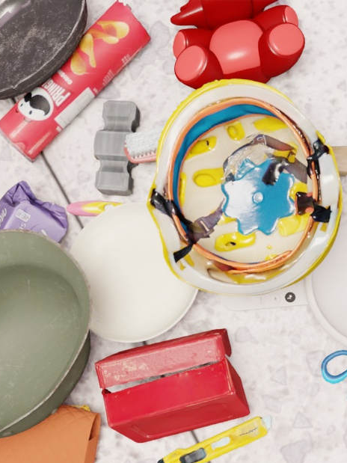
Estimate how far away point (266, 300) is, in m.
0.853
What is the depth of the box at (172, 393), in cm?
81.8
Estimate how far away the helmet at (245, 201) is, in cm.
78.8
